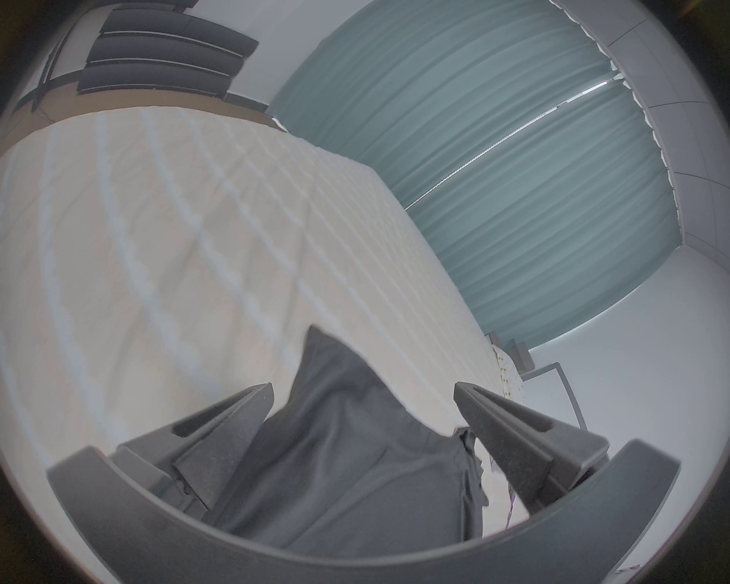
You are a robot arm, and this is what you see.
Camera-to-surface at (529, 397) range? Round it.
44 inches
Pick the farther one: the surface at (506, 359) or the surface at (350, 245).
The surface at (506, 359)
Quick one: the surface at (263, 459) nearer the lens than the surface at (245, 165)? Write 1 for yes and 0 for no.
1
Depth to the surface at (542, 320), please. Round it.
53 inches
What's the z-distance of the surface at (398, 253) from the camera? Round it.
23 inches
